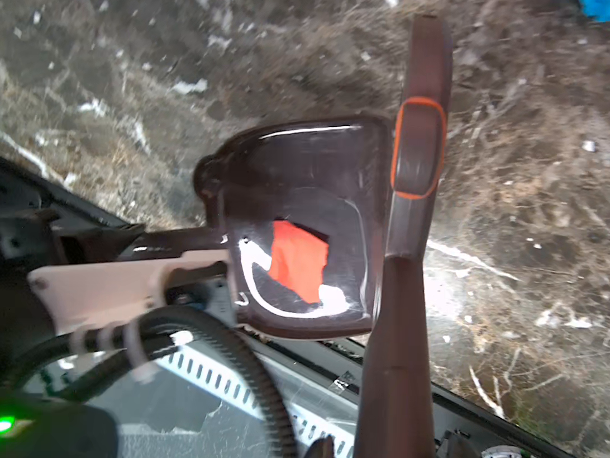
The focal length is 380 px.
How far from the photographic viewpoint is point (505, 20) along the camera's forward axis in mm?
249

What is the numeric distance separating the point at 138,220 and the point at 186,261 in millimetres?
212

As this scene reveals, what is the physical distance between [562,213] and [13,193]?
0.514m

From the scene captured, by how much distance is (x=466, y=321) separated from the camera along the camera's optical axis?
304 mm

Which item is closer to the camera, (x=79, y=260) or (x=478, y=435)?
(x=79, y=260)

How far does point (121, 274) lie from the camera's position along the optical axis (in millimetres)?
221

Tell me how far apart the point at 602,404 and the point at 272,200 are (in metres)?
0.320

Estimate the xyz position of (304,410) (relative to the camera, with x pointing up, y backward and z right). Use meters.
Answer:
(-0.173, -0.384, 0.003)

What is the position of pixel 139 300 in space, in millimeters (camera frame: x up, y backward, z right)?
(-35, -217, -81)

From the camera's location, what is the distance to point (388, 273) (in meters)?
0.131

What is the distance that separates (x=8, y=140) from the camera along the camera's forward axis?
44.2 cm

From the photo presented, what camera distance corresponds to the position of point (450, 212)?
0.955 feet

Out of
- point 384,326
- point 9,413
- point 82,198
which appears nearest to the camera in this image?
point 384,326

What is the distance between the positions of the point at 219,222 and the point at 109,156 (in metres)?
0.163

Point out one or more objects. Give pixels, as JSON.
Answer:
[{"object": "orange band", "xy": [419, 157]}]

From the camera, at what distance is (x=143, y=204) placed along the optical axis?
1.318ft

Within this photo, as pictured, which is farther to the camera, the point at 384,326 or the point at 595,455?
the point at 595,455

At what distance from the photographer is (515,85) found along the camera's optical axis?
10.01 inches
